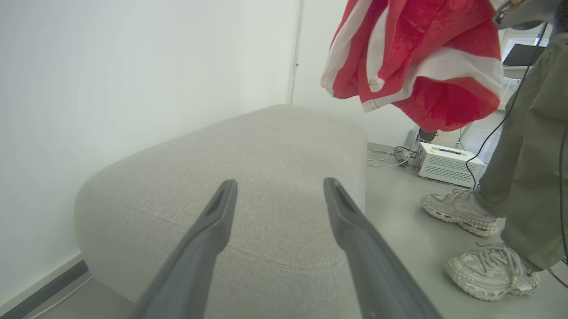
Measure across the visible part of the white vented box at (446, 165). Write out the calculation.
Physical size: about 22.1 cm
Endpoints: (443, 182), (451, 147)
Size in pixels = sqrt((451 - 443)^2 + (182 - 147)^2) = 36 px
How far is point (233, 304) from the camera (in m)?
0.31
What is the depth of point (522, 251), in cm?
55.9
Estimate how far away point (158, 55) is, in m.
0.64
